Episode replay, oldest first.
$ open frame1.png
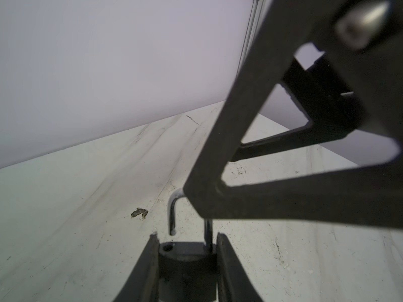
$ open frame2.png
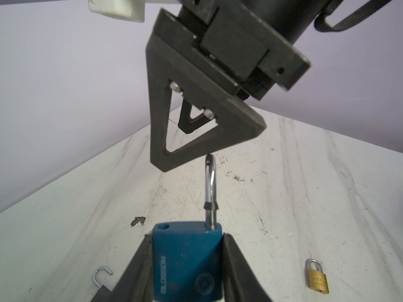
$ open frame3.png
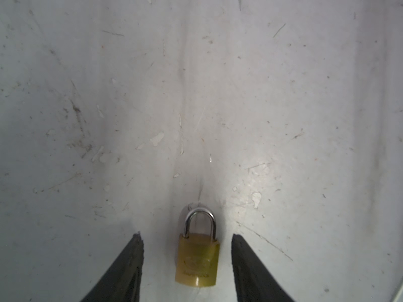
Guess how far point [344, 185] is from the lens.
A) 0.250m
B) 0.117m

B

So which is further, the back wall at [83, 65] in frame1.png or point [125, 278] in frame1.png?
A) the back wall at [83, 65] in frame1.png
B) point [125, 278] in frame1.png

A

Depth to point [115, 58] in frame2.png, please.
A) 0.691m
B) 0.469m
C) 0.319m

B

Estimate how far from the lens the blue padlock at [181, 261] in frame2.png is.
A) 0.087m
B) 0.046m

A

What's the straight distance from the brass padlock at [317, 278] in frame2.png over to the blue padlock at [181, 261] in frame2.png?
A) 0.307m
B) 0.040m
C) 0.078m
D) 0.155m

A

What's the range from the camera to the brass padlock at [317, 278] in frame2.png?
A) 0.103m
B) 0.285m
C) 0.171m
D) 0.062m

B

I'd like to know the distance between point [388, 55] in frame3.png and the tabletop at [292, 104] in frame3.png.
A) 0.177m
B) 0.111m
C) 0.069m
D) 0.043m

C

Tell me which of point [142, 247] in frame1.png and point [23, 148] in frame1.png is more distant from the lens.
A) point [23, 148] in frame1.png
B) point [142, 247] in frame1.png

A

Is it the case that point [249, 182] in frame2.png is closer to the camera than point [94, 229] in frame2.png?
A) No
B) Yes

A

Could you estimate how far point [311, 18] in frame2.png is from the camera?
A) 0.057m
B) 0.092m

B

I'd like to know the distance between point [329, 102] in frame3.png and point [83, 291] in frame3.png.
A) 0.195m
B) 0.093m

A

